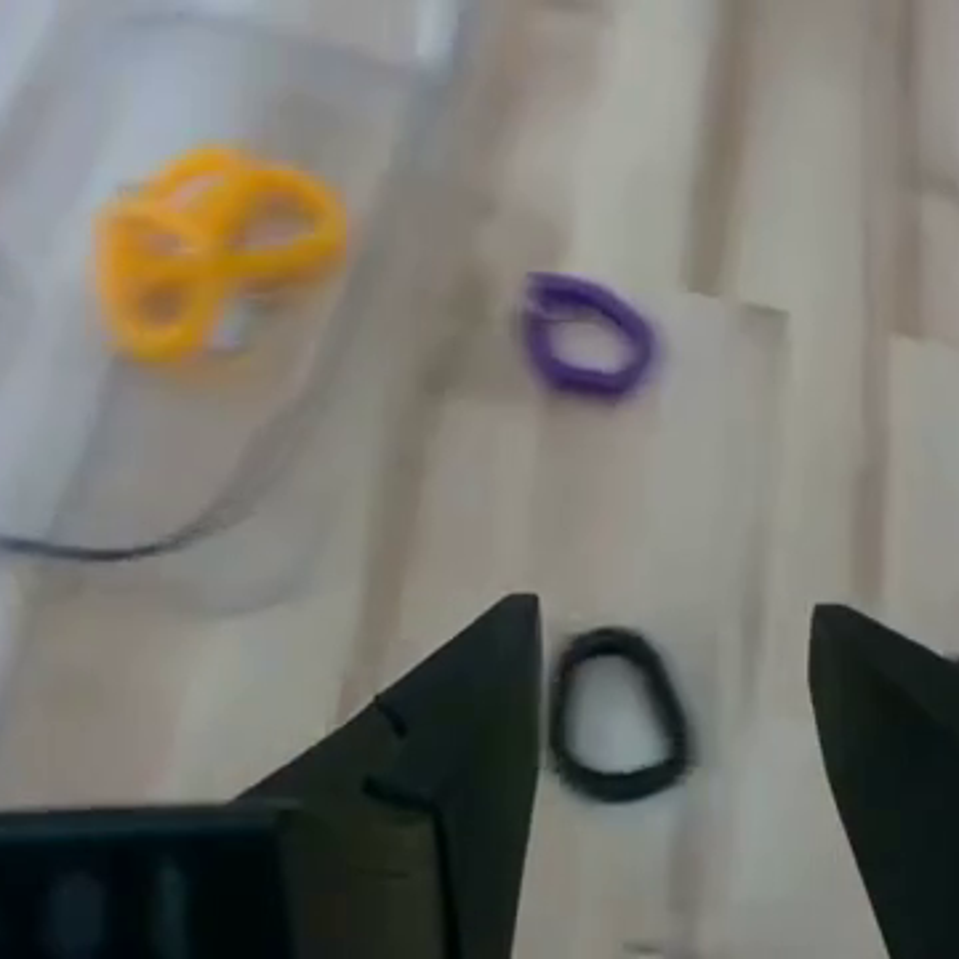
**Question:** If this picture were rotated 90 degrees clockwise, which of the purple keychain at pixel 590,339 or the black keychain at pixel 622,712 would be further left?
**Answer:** The black keychain

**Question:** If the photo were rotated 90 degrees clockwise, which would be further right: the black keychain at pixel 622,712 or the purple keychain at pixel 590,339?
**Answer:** The purple keychain

